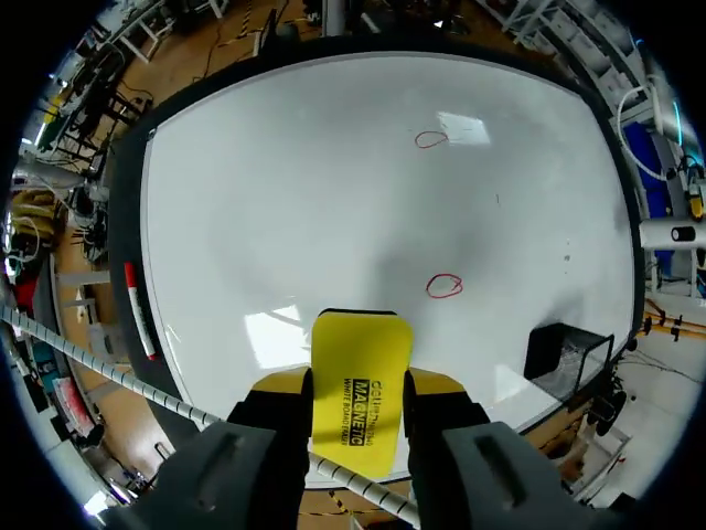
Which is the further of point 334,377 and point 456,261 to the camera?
point 456,261

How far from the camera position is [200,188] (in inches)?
8.42

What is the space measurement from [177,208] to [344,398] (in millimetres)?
281

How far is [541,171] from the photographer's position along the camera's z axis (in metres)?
0.219

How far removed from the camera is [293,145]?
0.704 ft

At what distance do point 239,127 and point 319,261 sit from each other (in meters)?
0.193

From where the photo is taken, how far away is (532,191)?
0.219 m

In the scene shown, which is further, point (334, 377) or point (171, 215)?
point (171, 215)

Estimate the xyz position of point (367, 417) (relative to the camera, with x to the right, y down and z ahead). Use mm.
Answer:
(5, 71, 96)

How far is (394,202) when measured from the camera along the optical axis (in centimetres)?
21.8

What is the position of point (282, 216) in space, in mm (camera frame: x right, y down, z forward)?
(-74, -52, 216)

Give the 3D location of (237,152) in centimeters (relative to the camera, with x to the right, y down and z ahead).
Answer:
(-13.7, -13.3, 21.4)

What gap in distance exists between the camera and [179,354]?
0.718 feet

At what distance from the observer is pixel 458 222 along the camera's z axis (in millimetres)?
219

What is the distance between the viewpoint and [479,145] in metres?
0.217

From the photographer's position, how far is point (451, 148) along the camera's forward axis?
217mm

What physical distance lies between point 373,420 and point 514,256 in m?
0.229

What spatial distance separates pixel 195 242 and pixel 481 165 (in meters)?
0.336

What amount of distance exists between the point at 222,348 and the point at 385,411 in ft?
0.681

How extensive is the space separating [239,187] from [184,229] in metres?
0.087
